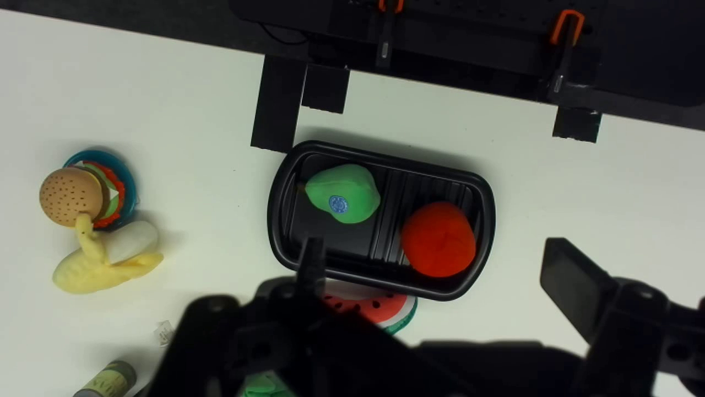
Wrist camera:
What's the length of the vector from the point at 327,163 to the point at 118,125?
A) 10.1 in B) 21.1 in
A) 10.1 in
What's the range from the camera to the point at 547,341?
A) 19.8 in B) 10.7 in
A) 19.8 in
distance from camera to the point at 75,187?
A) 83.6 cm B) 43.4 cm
B) 43.4 cm
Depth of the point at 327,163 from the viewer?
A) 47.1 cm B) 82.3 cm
A) 47.1 cm
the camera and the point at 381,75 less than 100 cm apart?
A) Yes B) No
A) Yes
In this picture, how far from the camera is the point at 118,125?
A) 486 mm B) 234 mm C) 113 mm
A) 486 mm
